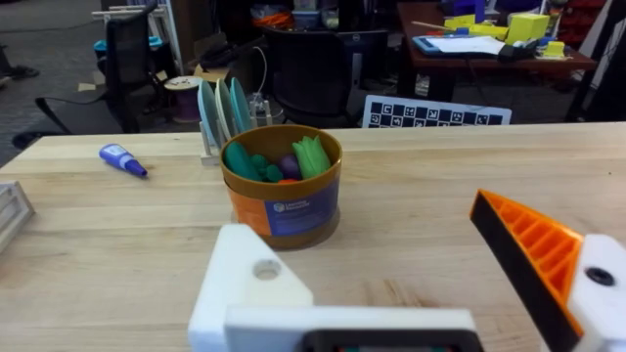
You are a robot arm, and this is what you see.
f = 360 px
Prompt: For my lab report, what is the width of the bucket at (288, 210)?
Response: ~12.2 cm

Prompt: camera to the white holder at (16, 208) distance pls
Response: ~45.2 cm

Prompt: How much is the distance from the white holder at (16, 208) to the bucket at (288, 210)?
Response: ~35.9 cm

